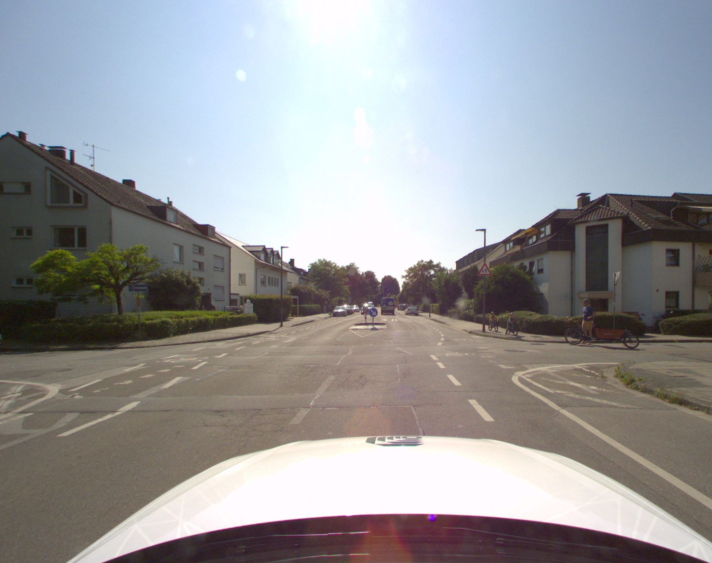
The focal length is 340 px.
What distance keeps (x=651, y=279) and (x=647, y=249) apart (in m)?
2.02

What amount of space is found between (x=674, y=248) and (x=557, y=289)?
758 cm

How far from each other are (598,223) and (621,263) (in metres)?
3.29

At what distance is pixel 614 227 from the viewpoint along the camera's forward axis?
23.0 metres

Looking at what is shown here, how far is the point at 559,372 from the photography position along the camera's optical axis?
23.7 ft

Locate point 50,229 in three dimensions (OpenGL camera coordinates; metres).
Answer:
(-18.08, 2.93, -22.79)

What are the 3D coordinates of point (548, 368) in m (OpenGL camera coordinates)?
(4.64, -2.06, -7.72)

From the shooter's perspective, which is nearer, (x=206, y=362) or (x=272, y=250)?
(x=206, y=362)

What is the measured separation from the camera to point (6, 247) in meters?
22.8

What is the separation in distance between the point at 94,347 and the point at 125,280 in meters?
6.71

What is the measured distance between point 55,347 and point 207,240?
20.0m

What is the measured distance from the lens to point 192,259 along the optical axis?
1219 inches

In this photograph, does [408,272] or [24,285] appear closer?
[24,285]

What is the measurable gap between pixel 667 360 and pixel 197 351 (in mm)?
14338

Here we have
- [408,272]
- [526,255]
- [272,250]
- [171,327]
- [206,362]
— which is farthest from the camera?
[408,272]

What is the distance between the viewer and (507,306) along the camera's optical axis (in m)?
24.9

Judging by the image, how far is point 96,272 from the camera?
19.6m

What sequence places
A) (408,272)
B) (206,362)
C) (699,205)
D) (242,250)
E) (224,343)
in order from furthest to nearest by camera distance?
(408,272), (242,250), (699,205), (224,343), (206,362)

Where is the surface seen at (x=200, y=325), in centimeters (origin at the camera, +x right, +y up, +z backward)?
(-874, -253, -2048)

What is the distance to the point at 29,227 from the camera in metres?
22.8

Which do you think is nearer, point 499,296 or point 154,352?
point 154,352

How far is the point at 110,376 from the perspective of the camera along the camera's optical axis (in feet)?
26.9

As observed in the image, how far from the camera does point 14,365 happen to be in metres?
10.7
